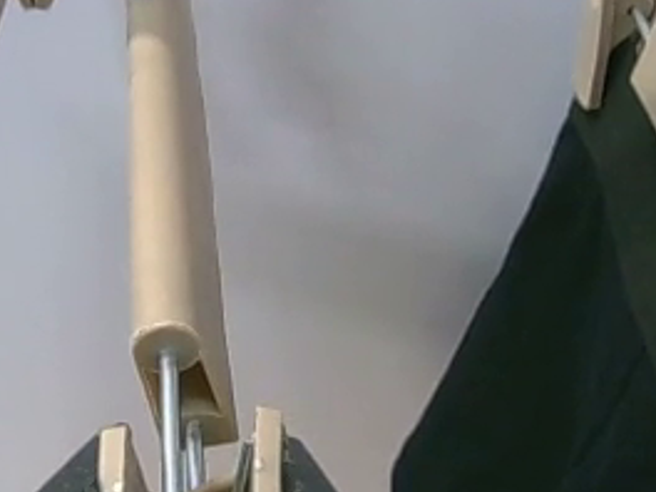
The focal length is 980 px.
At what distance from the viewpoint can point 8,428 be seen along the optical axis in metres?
0.56

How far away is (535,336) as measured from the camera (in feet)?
1.09

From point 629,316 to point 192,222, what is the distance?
0.16 metres

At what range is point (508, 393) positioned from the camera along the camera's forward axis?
34.6 centimetres

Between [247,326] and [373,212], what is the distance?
0.308 ft

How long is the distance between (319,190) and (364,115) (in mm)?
39

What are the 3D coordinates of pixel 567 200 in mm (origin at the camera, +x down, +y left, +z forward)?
(-14, -74, 316)

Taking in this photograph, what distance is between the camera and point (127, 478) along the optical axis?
0.13m

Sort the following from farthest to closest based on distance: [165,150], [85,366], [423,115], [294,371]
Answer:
[85,366] → [294,371] → [423,115] → [165,150]

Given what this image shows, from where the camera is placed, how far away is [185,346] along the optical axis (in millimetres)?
134

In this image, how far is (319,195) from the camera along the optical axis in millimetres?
405

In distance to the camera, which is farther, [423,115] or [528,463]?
[423,115]

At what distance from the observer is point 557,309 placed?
0.32 meters

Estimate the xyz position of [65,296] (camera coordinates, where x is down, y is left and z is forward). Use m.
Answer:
(0.026, 0.132, 0.480)

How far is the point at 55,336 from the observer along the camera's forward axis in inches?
19.71

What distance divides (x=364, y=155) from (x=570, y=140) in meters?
0.09

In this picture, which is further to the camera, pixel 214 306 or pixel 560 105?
pixel 560 105

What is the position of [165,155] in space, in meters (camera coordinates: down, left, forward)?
(-0.015, 0.028, 0.166)

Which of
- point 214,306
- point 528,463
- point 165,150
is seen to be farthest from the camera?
point 528,463

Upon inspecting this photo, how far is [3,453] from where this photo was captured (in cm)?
57.7

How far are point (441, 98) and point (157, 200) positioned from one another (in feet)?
0.75

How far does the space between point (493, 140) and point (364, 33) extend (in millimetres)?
61

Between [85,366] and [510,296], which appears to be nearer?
[510,296]
